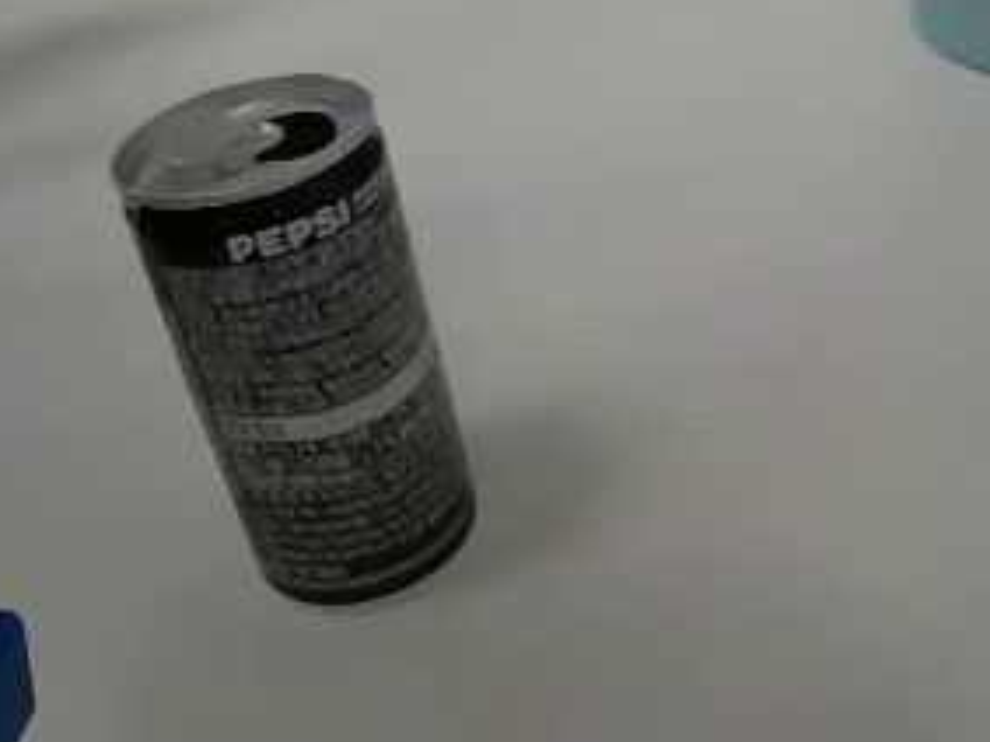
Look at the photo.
How wide is the can at [299, 344], for grasping purposes? (Unit: cm) Round it. Write numbers in words. Answer 'unknown' if you can't see it.
=> five centimetres
